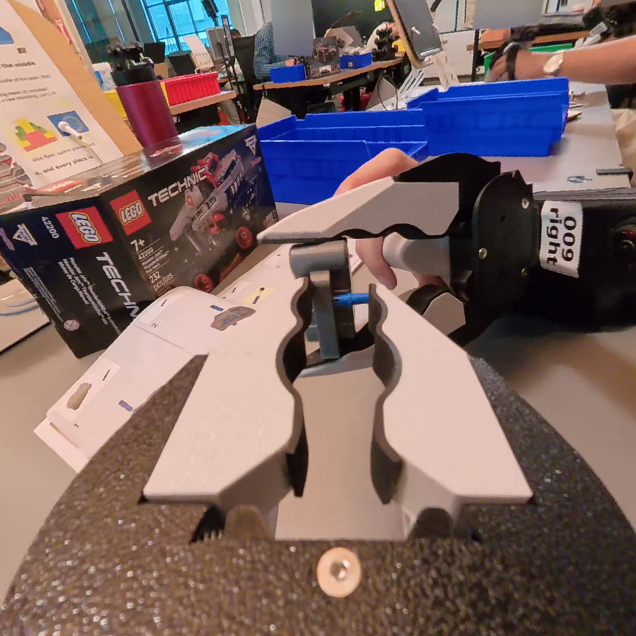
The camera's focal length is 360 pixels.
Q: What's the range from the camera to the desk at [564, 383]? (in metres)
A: 0.247 m
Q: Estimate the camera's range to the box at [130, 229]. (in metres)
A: 0.329 m
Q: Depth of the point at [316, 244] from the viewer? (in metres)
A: 0.152 m
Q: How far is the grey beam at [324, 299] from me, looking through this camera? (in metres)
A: 0.146 m
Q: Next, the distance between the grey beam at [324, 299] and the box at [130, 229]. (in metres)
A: 0.255 m
